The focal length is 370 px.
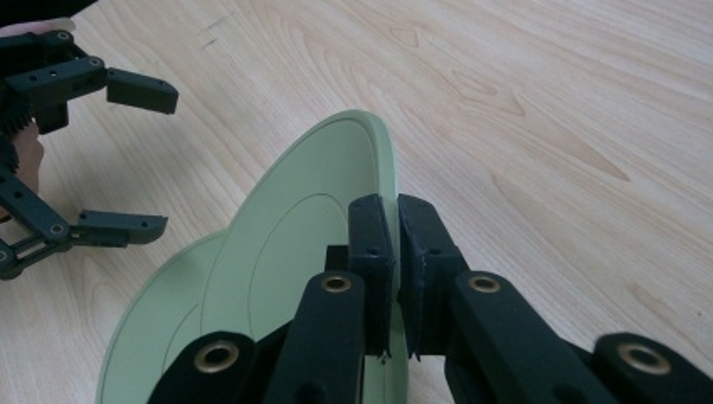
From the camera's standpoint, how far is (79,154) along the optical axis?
0.295 metres

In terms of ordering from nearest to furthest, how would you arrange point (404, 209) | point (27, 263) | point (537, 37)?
point (404, 209) → point (27, 263) → point (537, 37)

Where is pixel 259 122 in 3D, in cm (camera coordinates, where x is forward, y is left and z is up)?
(27.6, 7.3, 6.0)

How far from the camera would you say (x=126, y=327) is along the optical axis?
21.6cm

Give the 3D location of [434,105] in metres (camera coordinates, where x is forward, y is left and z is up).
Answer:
(0.257, -0.055, 0.068)

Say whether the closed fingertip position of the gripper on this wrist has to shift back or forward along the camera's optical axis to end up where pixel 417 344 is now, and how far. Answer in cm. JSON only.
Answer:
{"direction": "back", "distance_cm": 3.2}

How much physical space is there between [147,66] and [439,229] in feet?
1.130

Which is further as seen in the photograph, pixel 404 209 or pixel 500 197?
pixel 500 197

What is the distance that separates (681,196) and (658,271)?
1.93 inches

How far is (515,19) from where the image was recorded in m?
0.280

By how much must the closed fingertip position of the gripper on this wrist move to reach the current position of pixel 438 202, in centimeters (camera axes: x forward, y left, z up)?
(11.1, -4.1, 0.6)

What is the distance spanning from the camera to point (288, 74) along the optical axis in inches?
11.54

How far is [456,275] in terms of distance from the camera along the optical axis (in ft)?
0.251

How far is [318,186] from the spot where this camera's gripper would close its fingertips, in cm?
7.9

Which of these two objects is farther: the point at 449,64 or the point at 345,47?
the point at 345,47

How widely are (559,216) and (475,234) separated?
4.9 centimetres

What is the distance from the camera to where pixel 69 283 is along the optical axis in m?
0.242

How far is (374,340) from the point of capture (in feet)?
0.260

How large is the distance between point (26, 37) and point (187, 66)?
0.404 ft

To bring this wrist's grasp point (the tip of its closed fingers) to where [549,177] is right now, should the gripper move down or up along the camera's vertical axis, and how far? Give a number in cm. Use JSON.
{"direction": "up", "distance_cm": 2.1}

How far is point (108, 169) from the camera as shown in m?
0.282

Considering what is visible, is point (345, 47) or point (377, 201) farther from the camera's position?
point (345, 47)

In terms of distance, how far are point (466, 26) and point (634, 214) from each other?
0.592ft

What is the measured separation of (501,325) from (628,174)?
208mm

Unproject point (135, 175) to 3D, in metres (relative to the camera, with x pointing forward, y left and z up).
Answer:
(0.274, 0.166, 0.019)

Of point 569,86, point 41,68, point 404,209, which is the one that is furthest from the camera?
point 569,86

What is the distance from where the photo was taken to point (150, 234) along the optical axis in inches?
7.49
